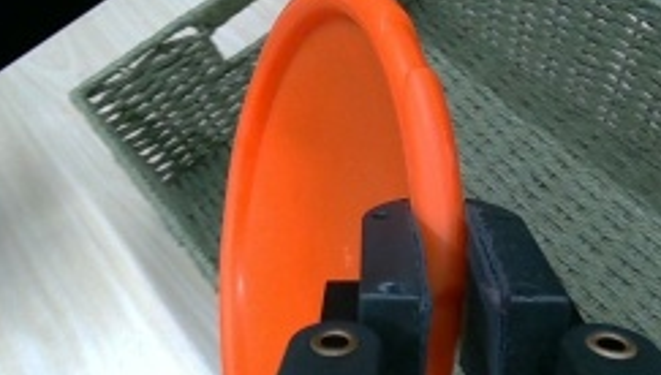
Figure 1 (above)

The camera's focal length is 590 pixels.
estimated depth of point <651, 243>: 34.5 cm
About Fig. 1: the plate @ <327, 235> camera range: 20.9 cm
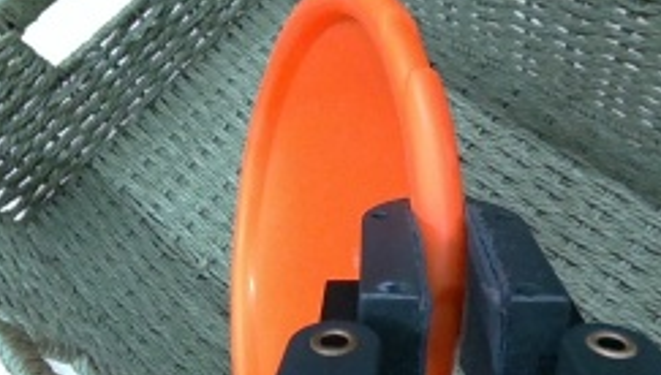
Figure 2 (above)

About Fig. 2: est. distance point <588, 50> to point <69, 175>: 30.9 cm
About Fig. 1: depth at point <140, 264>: 42.8 cm
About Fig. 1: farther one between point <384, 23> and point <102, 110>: point <102, 110>
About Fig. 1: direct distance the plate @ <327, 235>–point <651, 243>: 24.0 cm
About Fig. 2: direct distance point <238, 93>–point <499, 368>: 32.8 cm
